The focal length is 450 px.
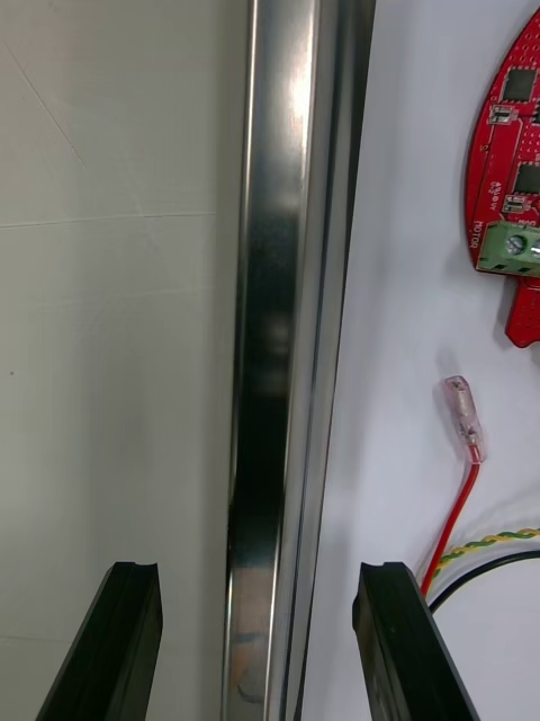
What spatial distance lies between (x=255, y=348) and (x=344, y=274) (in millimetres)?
35

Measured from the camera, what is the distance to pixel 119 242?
11.0cm

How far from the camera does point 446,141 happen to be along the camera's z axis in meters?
0.098

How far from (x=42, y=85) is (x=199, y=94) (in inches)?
1.43

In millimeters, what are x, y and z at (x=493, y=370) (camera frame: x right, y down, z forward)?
(59, 3, 111)

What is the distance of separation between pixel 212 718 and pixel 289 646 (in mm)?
64

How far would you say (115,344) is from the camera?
0.383 ft

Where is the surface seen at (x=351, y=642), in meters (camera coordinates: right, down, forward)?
(0.028, 0.087, 0.136)

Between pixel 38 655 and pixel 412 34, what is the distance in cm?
20.6

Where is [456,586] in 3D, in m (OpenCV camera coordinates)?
(0.057, 0.066, 0.128)

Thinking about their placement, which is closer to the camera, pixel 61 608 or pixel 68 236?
pixel 68 236

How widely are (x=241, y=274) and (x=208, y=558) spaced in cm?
9.3

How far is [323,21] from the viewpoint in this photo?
6.9 cm

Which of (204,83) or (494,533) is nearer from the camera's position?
(204,83)

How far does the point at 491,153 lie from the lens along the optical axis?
0.316ft

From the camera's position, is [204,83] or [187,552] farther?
[187,552]

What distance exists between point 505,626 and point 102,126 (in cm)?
17.7

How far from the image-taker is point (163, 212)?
107 millimetres

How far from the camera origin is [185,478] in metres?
0.126

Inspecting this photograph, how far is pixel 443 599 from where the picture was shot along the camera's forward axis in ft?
0.421

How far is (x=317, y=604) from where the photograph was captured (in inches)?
5.20
